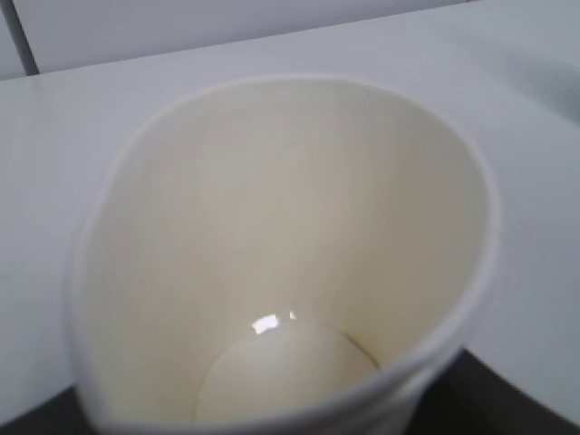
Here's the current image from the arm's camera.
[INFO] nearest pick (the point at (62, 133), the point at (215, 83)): The point at (62, 133)
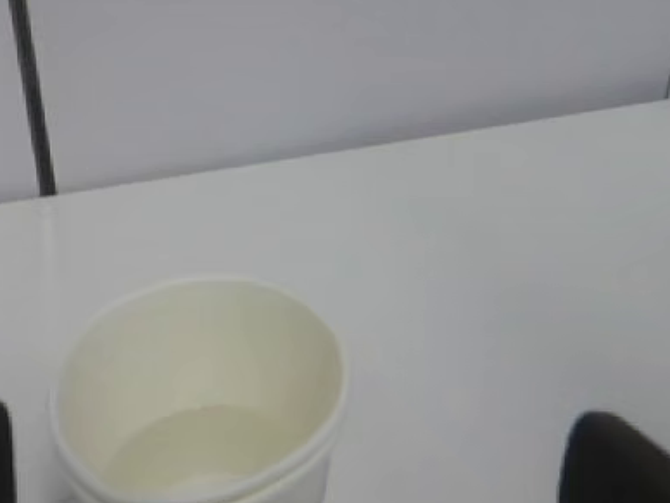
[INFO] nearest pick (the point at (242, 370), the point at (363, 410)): The point at (242, 370)
